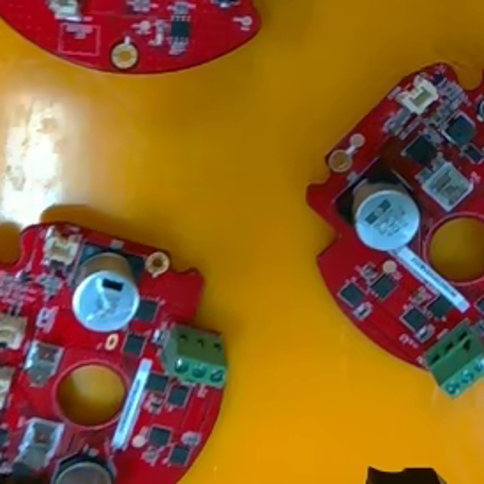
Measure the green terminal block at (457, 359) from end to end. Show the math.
True size: about 1.7 cm
Edges: (434, 379), (482, 340)
Apparent size = sqrt((482 - 434)^2 + (379 - 340)^2) = 62 px
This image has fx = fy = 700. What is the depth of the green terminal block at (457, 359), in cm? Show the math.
Distance = focal length * true size / apparent size = 700 * 1.7 / 62 = 19.2 cm
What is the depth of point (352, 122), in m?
0.19
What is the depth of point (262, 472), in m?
0.21
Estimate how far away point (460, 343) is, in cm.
18.9
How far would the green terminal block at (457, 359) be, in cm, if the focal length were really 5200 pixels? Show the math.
Distance = focal length * true size / apparent size = 5200 * 1.7 / 62 = 142.6 cm
